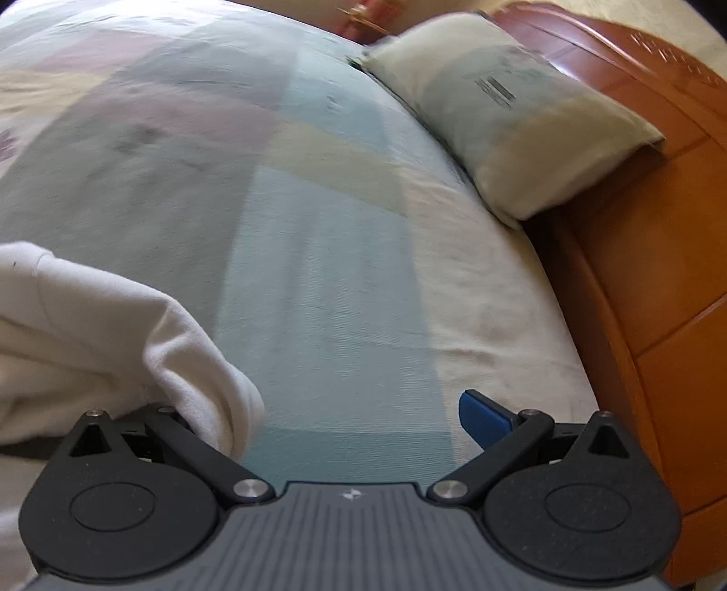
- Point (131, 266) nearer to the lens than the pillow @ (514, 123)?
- yes
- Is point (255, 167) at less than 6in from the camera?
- no
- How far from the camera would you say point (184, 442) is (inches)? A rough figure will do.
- 3in
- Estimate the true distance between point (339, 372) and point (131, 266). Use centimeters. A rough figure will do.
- 16cm
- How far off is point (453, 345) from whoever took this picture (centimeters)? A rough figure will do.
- 28cm
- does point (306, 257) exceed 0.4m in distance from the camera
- no
